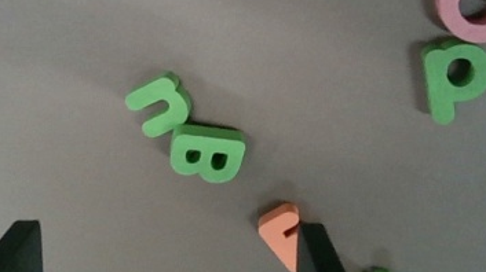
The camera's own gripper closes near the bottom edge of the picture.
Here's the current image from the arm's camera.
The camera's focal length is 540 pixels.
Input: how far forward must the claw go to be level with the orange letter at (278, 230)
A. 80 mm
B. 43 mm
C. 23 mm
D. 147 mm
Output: A. 80 mm
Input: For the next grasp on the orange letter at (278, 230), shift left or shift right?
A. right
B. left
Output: A. right
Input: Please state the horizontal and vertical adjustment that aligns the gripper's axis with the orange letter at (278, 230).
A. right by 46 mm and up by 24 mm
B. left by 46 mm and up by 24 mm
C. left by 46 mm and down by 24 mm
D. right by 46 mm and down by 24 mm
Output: D. right by 46 mm and down by 24 mm
